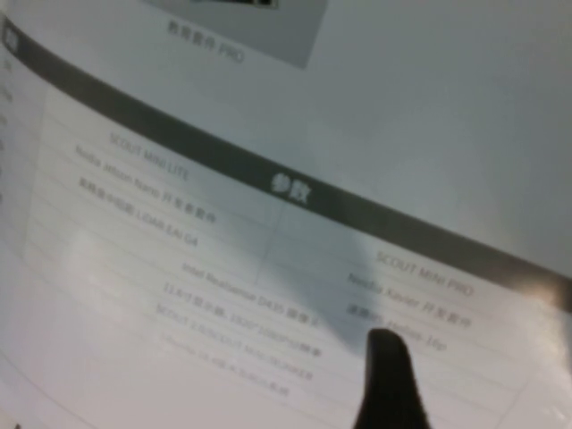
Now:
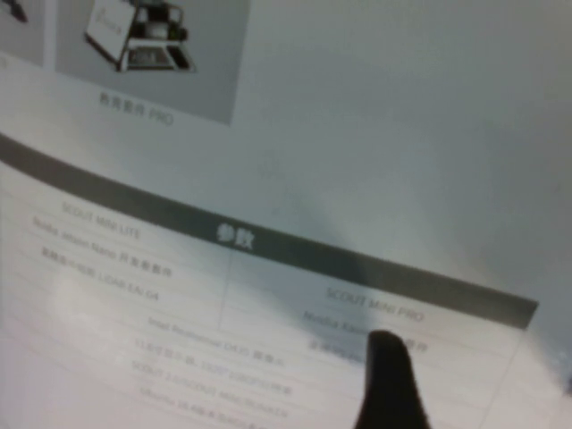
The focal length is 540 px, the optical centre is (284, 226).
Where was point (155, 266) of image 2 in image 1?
[199, 210]
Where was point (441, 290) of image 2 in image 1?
[495, 266]
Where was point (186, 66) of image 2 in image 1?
[267, 2]
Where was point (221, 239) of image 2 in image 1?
[275, 189]
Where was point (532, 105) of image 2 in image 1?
out of view
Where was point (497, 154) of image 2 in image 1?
out of view
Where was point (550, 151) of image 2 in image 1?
out of view
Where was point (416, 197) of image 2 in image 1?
[488, 168]
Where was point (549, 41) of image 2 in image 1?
out of view
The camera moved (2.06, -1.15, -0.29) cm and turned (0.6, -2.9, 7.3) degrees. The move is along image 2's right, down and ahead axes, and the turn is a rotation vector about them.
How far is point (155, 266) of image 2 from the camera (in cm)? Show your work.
Same point in image 1: (199, 210)
Lens distortion: small
Without the rotation = (199, 210) rotated by (-0.6, 2.9, -7.3) degrees = (226, 225)
Parallax in x = 226 − 155 = 71 px
Pixels from centre = 226 − 284 = -58 px
Depth = (focal length × move right − pixels from centre × move ahead) / parallax = (540 × 2.06 − (-58) × (-0.29)) / 71 = (1112.4 − 16.82) / 71 = 1095.58 / 71 = 15.4 cm
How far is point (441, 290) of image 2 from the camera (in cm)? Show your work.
Same point in image 1: (495, 266)
Lens distortion: small
Without the rotation = (495, 266) rotated by (-0.6, 2.9, -7.3) degrees = (531, 243)
Parallax in x = 531 − 441 = 90 px
Pixels from centre = 531 − 284 = 247 px
Depth = (focal length × move right − pixels from centre × move ahead) / parallax = (540 × 2.06 − 247 × (-0.29)) / 90 = (1112.4 − (-71.63)) / 90 = 1184.03 / 90 = 13.2 cm
